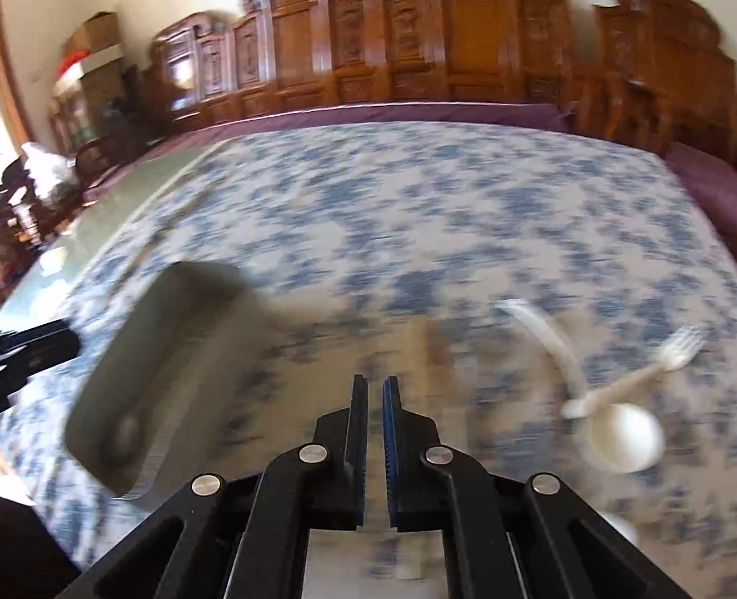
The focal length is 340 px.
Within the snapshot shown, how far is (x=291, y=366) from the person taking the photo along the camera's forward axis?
261 millimetres

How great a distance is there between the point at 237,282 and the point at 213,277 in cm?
3.0

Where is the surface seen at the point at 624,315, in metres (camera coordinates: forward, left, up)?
(0.240, -0.226, -0.014)

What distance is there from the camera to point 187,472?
0.190 meters

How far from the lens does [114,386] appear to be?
233 mm

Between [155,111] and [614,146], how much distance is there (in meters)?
2.094

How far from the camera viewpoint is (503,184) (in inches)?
15.89

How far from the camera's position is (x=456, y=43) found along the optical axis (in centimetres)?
93.5

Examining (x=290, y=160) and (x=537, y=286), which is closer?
(x=537, y=286)

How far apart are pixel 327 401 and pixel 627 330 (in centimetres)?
25.4

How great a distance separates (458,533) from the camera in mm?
52

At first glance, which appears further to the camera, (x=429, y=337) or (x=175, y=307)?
(x=175, y=307)

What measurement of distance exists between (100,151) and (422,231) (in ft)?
6.060

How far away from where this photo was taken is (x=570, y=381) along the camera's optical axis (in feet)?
0.699

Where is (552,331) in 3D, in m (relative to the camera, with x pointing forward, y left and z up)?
(0.239, -0.144, -0.024)

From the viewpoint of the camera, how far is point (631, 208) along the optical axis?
34.5cm

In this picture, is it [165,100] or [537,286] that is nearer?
[537,286]

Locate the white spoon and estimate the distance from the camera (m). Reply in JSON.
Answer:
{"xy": [623, 436], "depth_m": 0.171}
